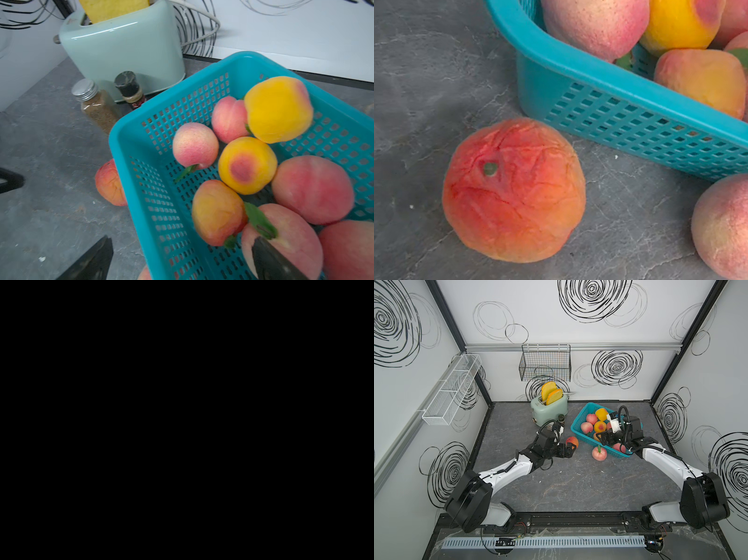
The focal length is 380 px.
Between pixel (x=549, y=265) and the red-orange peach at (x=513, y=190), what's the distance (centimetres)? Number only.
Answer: 7.7
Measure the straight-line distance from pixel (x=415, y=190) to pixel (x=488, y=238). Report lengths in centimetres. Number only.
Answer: 6.9
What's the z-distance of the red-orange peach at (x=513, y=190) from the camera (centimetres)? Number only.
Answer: 17.7
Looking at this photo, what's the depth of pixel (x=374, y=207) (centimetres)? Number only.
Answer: 21.8
